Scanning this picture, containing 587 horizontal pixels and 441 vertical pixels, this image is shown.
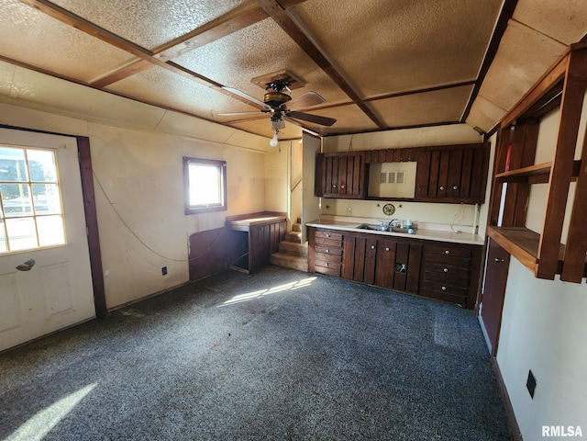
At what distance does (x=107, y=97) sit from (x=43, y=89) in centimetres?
48

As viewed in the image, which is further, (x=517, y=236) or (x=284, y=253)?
(x=284, y=253)

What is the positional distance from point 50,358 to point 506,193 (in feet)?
13.9

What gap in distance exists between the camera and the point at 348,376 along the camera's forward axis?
81.9 inches

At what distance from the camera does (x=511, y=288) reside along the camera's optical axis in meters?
2.03

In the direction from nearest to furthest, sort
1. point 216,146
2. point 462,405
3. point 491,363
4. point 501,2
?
1. point 501,2
2. point 462,405
3. point 491,363
4. point 216,146

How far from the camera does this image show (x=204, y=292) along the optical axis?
3674 mm

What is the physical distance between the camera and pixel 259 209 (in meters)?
5.43

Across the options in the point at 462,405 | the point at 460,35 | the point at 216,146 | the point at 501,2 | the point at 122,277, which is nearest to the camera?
the point at 501,2

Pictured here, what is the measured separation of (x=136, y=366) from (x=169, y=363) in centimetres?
27

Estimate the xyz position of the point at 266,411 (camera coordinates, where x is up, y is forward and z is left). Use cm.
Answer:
(-136, 175, 19)

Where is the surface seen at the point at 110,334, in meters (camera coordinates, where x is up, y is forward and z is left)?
(-1.21, 2.61, 1.95)

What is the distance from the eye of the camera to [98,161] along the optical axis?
286 centimetres

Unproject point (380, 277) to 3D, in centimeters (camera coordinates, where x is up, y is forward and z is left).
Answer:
(-87, 380, -134)

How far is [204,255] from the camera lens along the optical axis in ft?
13.8

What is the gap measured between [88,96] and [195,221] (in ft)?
6.82

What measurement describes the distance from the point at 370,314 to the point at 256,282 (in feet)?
6.11

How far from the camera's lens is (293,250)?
4.92 metres

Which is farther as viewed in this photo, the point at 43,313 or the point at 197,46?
the point at 43,313

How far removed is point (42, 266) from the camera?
249 cm

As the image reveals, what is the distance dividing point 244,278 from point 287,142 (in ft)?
9.41

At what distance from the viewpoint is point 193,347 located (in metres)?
2.42
